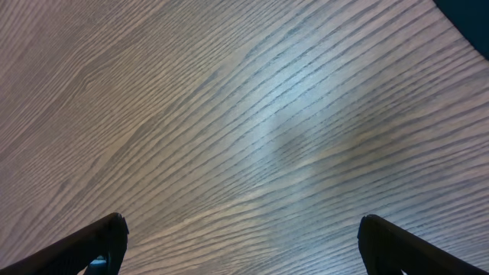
Q1. Please state the horizontal and vertical adjustment that aligns the gripper's axis with the black fabric located at (476, 26). Measure in mm. Answer in a sentence.
A1. Move 170 mm to the right and 70 mm up.

Q2. Still short of the black fabric located at (476, 26) after the jaws advance 80 mm straight ahead? Answer yes or no.
A2. Yes.

